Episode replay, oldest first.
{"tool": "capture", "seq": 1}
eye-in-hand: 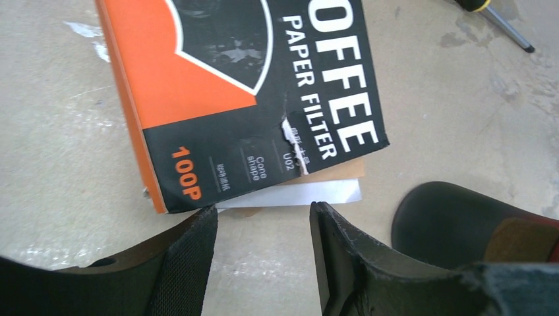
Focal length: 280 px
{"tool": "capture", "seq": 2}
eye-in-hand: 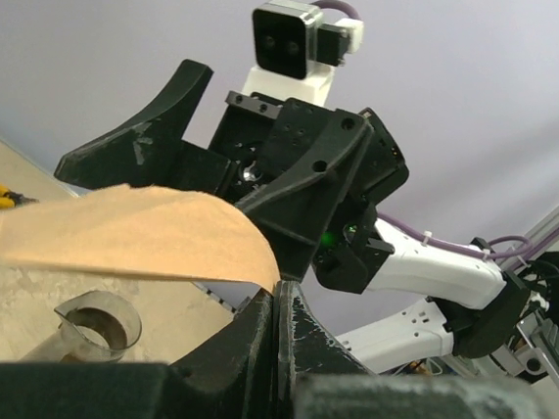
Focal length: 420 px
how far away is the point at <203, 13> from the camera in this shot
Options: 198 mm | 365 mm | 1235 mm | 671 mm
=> 671 mm
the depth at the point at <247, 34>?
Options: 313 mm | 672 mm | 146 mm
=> 672 mm
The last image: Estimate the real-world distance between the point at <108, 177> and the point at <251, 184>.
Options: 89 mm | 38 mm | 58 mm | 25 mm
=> 89 mm
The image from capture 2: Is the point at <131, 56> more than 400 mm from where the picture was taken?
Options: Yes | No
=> Yes
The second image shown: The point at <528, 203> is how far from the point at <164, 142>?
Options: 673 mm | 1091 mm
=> 673 mm
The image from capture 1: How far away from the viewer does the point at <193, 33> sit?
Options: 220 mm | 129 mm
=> 129 mm
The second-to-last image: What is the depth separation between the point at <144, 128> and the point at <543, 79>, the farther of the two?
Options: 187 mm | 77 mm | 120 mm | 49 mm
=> 187 mm
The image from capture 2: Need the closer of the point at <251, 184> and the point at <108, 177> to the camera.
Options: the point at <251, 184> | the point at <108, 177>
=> the point at <108, 177>
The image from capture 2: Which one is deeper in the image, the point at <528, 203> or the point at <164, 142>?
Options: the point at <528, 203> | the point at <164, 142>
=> the point at <528, 203>
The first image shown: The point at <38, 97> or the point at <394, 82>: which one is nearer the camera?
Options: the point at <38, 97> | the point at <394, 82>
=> the point at <38, 97>
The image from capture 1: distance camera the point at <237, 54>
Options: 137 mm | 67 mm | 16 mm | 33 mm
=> 137 mm
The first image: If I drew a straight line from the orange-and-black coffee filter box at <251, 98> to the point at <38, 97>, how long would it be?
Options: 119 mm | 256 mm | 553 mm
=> 119 mm
